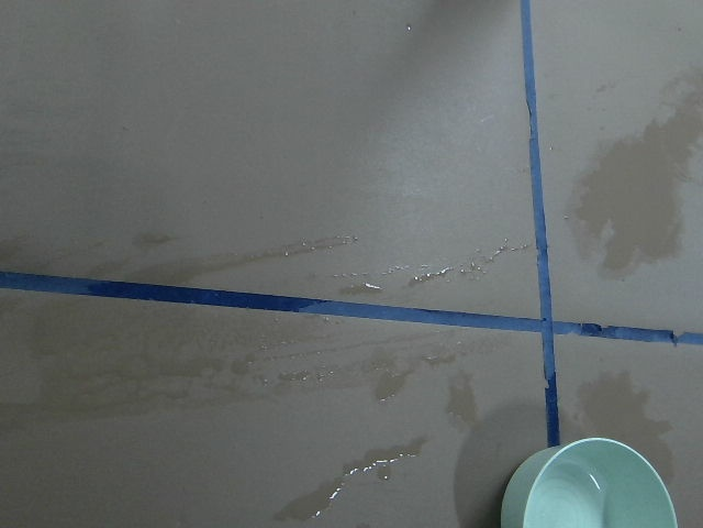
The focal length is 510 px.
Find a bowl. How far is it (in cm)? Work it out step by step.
Pixel: (591, 483)
Edges: (510, 482), (662, 482)
Size in the image = 662 - 510 = 152 px
Real size ≈ 10.4 cm
Depth = focal length * real size / size in the image = 510 * 10.4 / 152 = 34.9 cm
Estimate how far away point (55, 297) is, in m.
0.305
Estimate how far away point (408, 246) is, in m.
0.379
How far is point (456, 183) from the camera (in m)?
0.403
